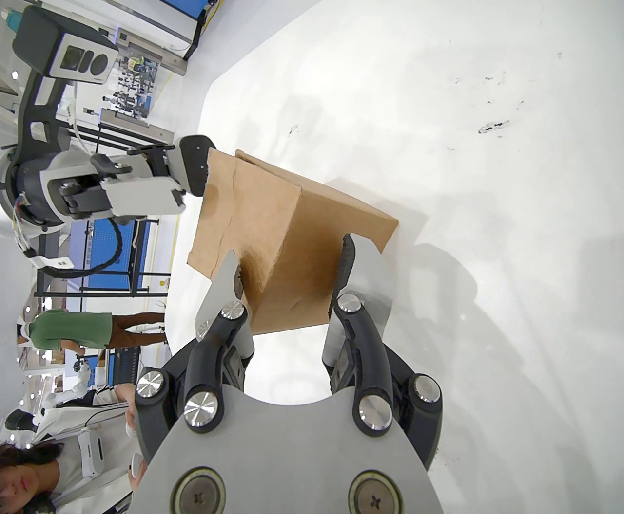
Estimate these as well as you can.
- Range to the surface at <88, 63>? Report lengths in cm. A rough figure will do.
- ~16 centimetres
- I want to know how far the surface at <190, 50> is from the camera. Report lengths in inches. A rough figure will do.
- ~124 inches
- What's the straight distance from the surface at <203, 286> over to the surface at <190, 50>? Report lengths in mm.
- ~4168 millimetres
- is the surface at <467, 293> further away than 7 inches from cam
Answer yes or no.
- no
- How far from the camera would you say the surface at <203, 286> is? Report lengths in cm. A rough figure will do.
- ~43 centimetres
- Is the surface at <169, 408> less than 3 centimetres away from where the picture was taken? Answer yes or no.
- no
